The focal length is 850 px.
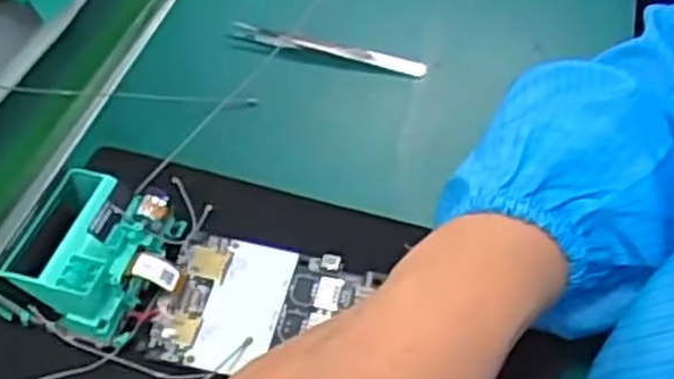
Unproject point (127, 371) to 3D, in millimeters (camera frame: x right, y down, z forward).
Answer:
(-87, 75, 354)

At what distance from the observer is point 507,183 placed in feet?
1.070

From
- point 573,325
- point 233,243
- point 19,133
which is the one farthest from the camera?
point 19,133

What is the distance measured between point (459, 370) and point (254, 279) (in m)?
0.135

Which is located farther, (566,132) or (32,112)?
(32,112)

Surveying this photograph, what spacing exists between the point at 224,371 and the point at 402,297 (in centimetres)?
9.9

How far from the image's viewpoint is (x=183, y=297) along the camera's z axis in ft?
1.229

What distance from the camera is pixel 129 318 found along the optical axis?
36.0 cm

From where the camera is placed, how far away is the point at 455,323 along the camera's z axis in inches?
11.17

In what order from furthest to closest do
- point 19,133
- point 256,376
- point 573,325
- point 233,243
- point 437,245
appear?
1. point 19,133
2. point 233,243
3. point 573,325
4. point 437,245
5. point 256,376

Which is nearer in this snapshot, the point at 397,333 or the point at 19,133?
the point at 397,333

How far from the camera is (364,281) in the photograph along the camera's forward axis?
1.270 feet

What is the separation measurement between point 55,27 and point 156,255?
0.621 ft

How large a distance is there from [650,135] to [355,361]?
0.502 ft

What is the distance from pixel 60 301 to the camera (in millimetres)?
346

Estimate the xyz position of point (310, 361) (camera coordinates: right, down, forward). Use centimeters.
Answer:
(-0.8, 5.6, 27.7)

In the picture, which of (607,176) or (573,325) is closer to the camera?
(607,176)

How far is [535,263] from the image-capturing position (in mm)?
305

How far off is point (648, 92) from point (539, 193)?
2.82 inches

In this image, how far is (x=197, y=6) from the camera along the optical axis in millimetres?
728

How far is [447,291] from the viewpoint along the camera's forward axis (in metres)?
0.292

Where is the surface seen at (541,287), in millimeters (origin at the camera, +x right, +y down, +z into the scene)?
(73, 35, 304)

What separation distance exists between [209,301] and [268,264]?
0.106 ft
